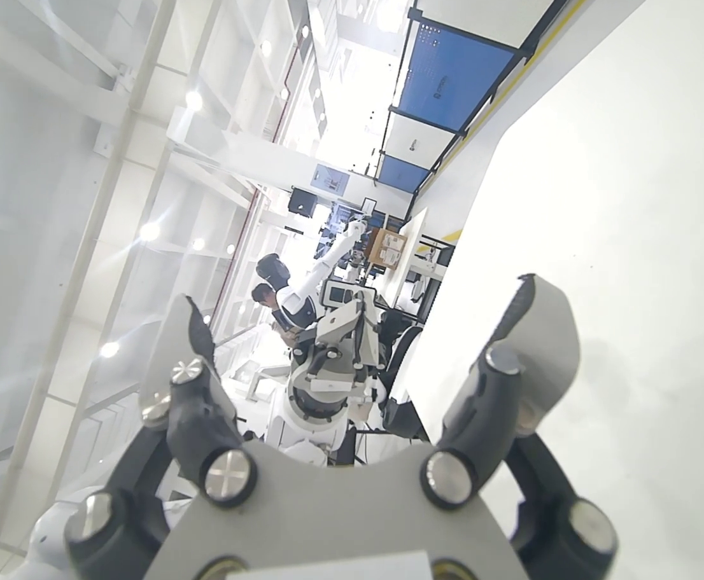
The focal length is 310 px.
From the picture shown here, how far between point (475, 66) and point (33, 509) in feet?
21.046

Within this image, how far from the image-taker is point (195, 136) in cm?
366.9

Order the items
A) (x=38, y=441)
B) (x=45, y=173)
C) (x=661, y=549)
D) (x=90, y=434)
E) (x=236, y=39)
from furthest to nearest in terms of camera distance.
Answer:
(x=236, y=39)
(x=90, y=434)
(x=38, y=441)
(x=45, y=173)
(x=661, y=549)

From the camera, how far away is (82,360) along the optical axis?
3128 millimetres

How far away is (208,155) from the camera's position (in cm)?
396.2

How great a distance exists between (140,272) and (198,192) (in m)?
1.496

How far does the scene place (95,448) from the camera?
3789 mm

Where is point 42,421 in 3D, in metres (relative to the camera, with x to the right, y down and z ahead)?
(-3.377, 1.439, 3.084)

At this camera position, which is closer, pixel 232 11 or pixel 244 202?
pixel 232 11

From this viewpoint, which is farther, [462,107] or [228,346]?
[228,346]

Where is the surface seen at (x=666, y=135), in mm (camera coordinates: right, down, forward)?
(252, -124, 227)

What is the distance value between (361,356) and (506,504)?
18.4 centimetres

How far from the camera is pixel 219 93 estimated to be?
4.218 meters

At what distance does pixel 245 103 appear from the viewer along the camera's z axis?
478.3 cm

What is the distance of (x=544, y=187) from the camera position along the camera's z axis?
1.229 feet

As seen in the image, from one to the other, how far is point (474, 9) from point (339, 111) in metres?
3.823

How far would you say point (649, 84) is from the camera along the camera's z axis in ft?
0.851

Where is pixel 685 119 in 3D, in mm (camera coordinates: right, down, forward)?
(255, -131, 215)

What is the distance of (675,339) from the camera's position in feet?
0.582

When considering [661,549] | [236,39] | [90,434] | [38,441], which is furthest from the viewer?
[236,39]

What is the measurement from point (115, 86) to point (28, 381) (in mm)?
3383

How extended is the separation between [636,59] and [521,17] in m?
2.700

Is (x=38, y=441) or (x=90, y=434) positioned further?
(x=90, y=434)
